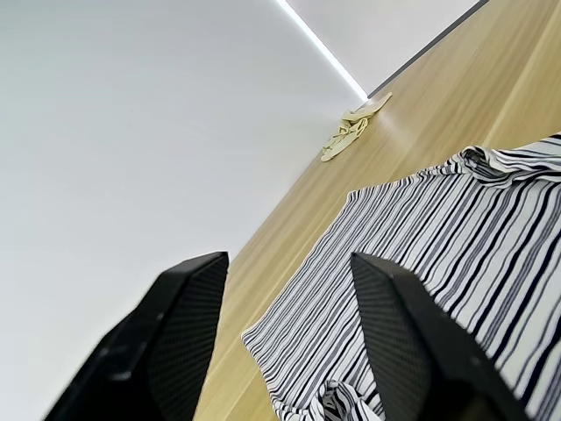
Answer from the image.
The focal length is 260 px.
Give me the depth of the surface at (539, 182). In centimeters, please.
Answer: 19.1 cm
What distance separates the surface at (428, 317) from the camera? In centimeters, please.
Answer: 6.0 cm
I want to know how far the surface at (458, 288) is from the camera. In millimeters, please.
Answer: 187 mm
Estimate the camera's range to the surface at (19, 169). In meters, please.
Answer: 0.594 m
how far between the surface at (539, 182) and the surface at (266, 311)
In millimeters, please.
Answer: 355 mm
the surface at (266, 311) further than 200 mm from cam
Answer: yes
